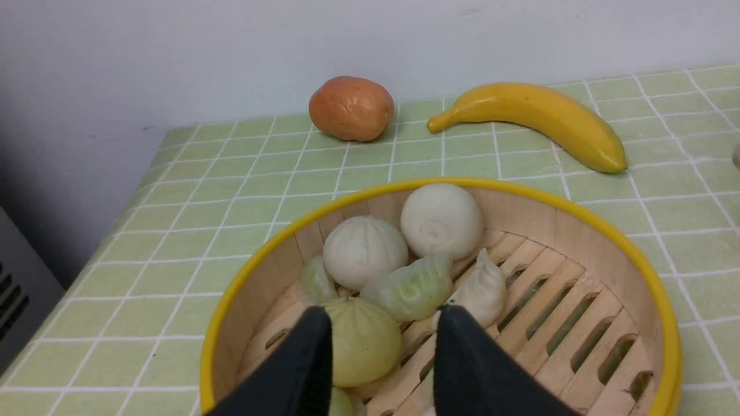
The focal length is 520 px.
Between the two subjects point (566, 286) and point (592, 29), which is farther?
point (592, 29)

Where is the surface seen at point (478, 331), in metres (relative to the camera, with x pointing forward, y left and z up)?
(0.101, -0.021, -0.023)

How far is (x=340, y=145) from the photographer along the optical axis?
515 millimetres

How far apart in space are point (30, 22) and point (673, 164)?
2.049ft

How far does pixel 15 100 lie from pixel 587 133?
62.2cm

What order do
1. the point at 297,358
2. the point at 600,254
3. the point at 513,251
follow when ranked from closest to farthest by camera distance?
1. the point at 297,358
2. the point at 600,254
3. the point at 513,251

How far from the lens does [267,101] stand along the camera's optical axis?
584 mm

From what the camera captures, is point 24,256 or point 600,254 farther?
point 24,256

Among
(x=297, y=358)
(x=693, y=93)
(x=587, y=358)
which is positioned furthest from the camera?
(x=693, y=93)

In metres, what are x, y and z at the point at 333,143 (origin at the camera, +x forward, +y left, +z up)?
(0.521, 0.039, 0.071)

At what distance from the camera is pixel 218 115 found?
1.973 ft

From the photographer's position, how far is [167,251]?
424mm

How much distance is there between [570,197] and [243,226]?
26.1 centimetres

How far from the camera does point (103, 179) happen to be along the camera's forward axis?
68.2 centimetres

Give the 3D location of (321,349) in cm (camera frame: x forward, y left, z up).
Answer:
(9.7, 1.0, -2.5)

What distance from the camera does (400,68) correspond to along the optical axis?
544mm

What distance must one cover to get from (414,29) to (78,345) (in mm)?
396

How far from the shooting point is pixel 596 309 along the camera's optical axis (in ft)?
0.98

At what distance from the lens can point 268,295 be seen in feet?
1.12

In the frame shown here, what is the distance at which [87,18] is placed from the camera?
536 mm

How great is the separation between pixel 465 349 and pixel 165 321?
1.031 feet

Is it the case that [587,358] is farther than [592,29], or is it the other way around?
[592,29]

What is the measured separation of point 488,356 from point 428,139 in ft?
1.37
